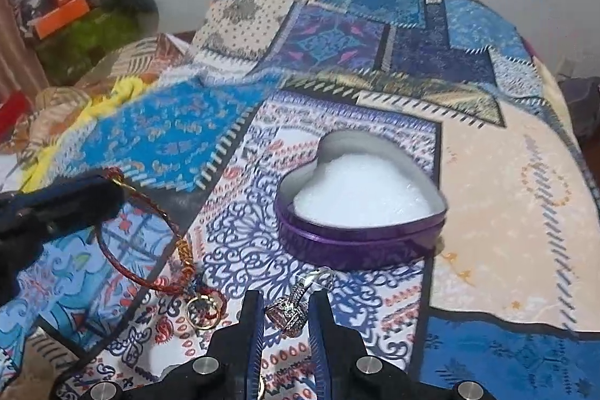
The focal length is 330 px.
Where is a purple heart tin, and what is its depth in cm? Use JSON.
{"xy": [334, 246], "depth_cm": 17.4}
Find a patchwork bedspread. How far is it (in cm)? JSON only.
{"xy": [533, 302], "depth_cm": 15.1}
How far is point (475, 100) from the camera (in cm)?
30.2
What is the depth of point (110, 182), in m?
0.129
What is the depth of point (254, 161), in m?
0.259
